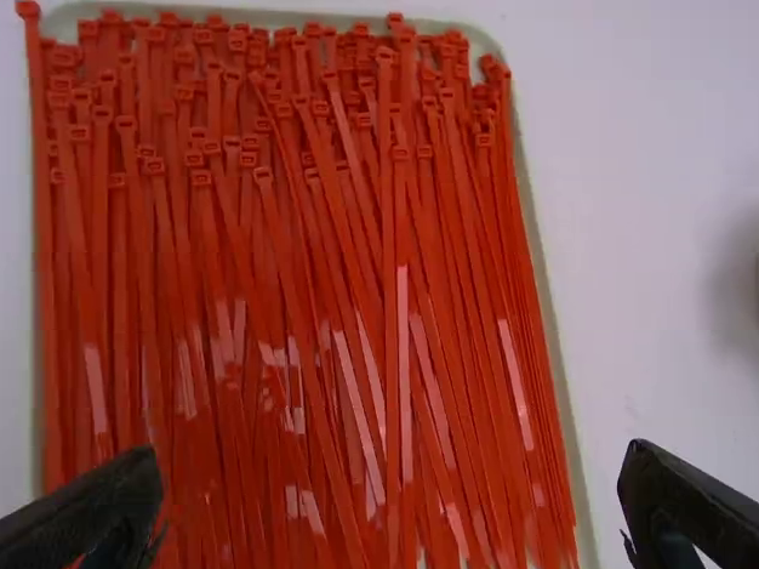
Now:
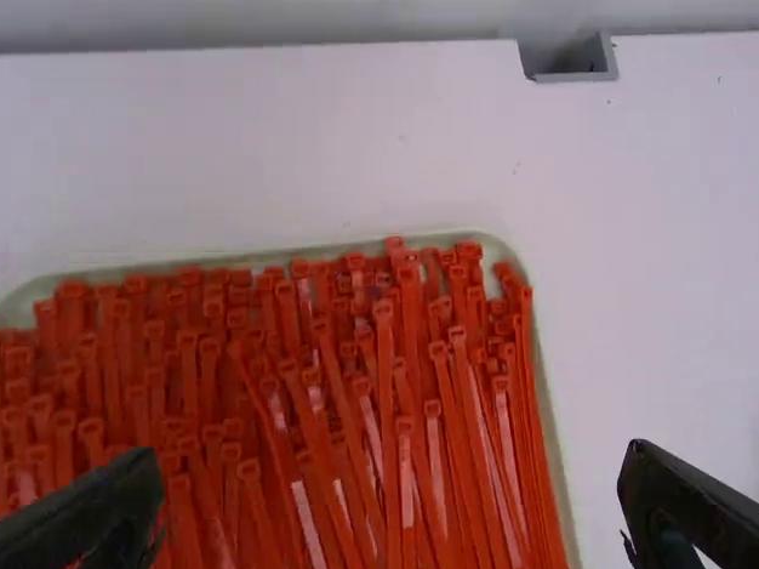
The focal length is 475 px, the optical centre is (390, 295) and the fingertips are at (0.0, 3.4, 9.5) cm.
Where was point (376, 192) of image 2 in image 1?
out of view
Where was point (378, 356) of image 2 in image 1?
[379, 99]
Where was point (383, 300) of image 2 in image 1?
[385, 48]
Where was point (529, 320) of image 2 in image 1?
[508, 100]
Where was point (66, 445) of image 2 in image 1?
[103, 132]
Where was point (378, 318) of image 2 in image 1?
[380, 63]
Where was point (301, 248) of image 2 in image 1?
[313, 13]
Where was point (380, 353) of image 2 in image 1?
[380, 96]
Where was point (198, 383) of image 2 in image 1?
[221, 103]
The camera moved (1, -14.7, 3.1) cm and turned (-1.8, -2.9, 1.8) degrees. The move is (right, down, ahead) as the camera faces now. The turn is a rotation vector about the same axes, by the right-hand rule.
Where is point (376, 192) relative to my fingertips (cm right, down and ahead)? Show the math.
Same point in image 1: out of view, so can't triangulate
Depth ~ 26.3 cm
Right of the camera = (x - centre x) * depth / focal length = (376 - 390) * 26.3 / 475 = -0.8 cm
Down from the camera = (y - centre y) * depth / focal length = (192 - 295) * 26.3 / 475 = -5.7 cm
From the fingertips = (right, down, depth) - fingertips = (-0.8, -5.7, 26.3) - (0.0, 3.4, 9.5) = (-0.8, -9.1, 16.8) cm
Between the fingers? no
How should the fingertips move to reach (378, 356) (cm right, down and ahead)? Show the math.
Same point in image 1: (379, 99)
Lens distortion: small
Without the rotation = (379, 99) rotated by (1.8, 2.9, -1.8) degrees = (397, 81)
Parallax in y = 81 - 356 = -275 px
Pixels from centre = 81 - 295 = -214 px
Depth = (focal length * move down - pixels from centre * move ahead) / parallax = (475 * (-14.7) - (-214) * 3.1) / (-275) = (-6982.5 - (-663.4)) / (-275) = -6319.1 / (-275) = 23.0 cm
Right of the camera = (x - centre x) * depth / focal length = (378 - 390) * 23.0 / 475 = -0.6 cm
Down from the camera = (y - centre y) * depth / focal length = (356 - 295) * 23.0 / 475 = 3.0 cm
From the fingertips = (right, down, depth) - fingertips = (-0.6, 3.0, 23.0) - (0.0, 3.4, 9.5) = (-0.6, -0.4, 13.5) cm
Between the fingers? no
